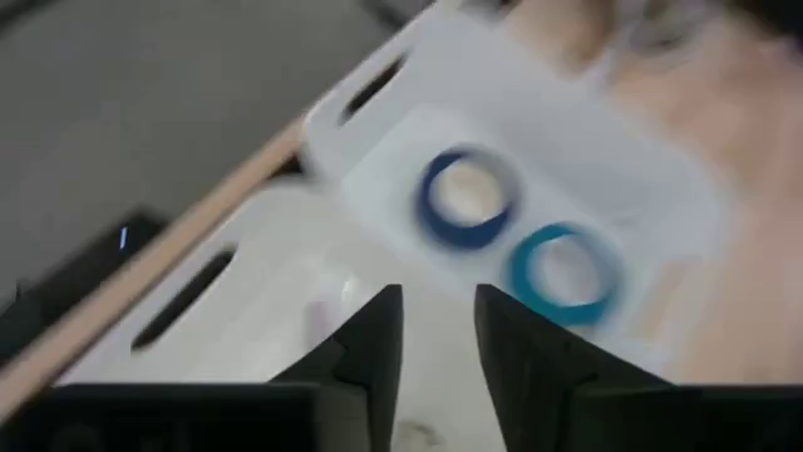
On which side, left or right, of the fingers is the bright-blue tape roll at pixel (584, 314)? right
What's the distance from my viewpoint to the bright-blue tape roll at pixel (584, 314)? Give it in cm. 22.8
